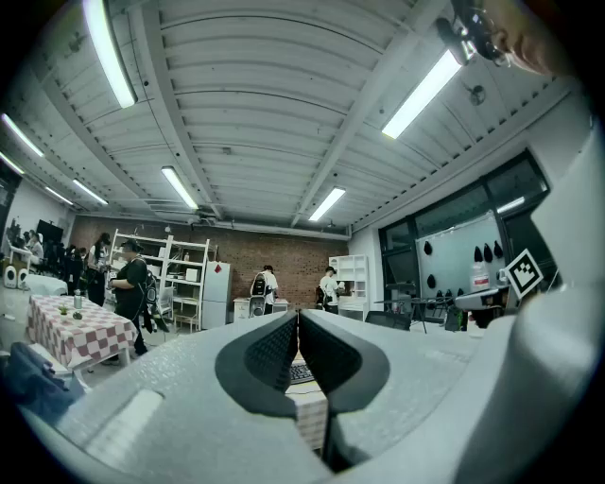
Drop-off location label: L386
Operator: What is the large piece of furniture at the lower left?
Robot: It is a table covered with a checkered cloth.
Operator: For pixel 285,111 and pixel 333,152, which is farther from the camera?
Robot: pixel 333,152
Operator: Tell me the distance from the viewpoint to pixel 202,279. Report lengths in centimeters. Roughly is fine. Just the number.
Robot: 268
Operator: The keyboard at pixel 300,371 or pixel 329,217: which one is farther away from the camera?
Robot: pixel 329,217
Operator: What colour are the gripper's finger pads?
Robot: The gripper's finger pads are black.
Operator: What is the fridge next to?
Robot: The fridge is next to the white shelving.
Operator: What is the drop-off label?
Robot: L386
